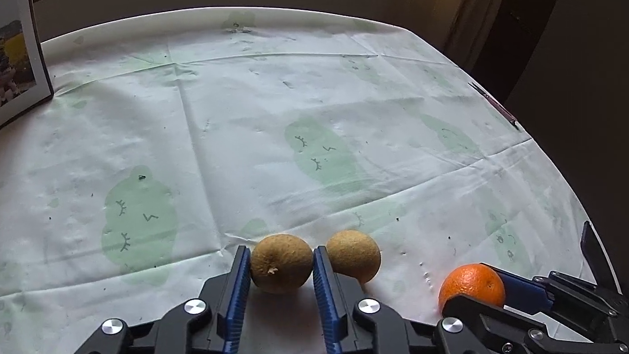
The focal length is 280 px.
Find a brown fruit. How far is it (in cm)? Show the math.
Location: (281, 261)
Edge pixels: (250, 263), (312, 263)
Apparent size = 312 - 250 = 62 px
Actual size ≈ 2.6 cm
Distance = focal length * actual size / apparent size = 280 * 2.6 / 62 = 11.7 cm
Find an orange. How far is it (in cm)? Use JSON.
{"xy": [478, 281], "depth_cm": 10.2}
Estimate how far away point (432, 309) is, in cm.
12.4
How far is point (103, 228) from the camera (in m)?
0.126
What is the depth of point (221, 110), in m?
0.197
